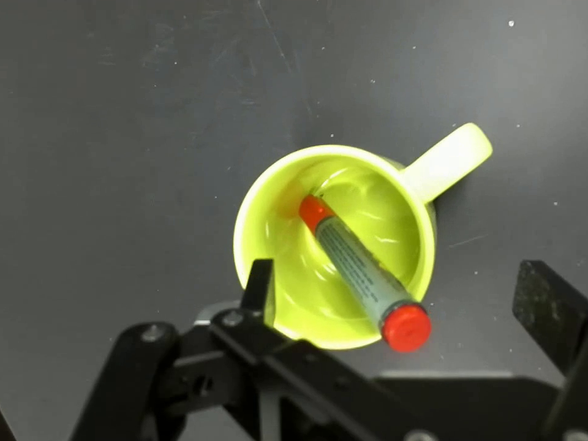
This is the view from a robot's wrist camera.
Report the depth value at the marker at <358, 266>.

7.2 inches

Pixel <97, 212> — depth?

13.7 inches

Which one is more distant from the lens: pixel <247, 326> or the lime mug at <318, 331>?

the lime mug at <318, 331>

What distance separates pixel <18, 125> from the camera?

14.3 inches

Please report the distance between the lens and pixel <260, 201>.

8.4 inches

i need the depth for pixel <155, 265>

13.2 inches

